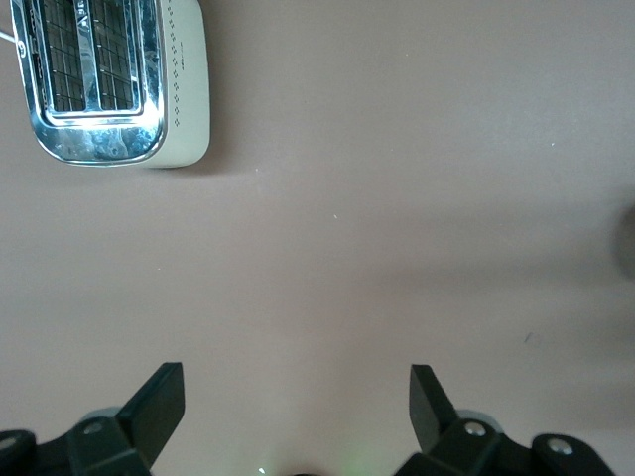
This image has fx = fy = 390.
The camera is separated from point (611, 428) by 25.6 inches.
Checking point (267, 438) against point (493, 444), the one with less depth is point (493, 444).
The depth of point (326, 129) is 22.6 inches.
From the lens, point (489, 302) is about 24.2 inches away.
